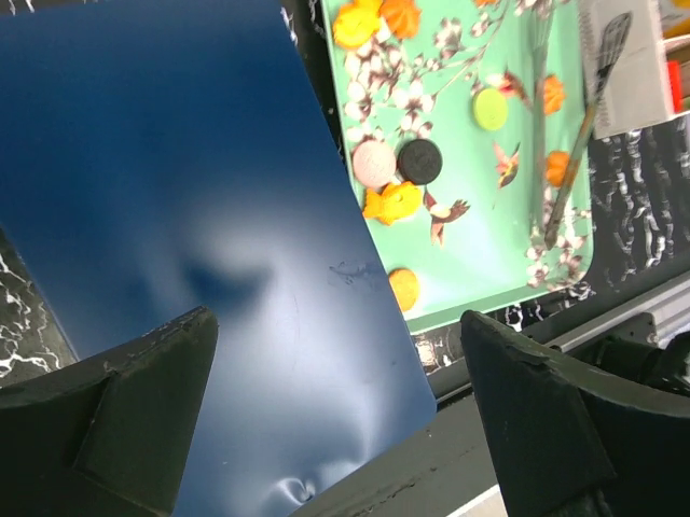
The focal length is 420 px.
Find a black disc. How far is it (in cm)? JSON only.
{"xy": [421, 162], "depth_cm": 41.2}
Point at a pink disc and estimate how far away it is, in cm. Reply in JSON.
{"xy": [374, 156], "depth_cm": 40.0}
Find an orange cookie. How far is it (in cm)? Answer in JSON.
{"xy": [403, 280], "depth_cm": 42.2}
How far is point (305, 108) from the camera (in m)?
0.299
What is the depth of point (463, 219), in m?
0.452
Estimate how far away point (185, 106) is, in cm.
26.6
